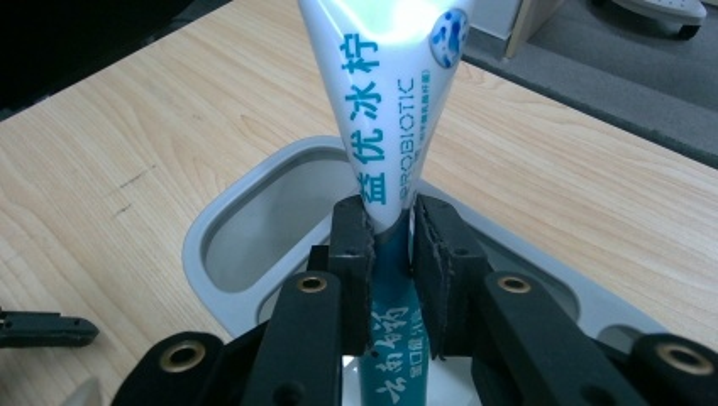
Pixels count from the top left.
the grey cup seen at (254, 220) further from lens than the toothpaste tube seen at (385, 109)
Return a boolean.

true

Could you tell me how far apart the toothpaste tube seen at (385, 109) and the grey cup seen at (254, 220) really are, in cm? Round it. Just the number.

9

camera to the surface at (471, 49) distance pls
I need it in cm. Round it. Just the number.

135

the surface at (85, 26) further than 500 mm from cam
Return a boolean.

true

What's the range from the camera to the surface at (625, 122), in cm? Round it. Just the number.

112

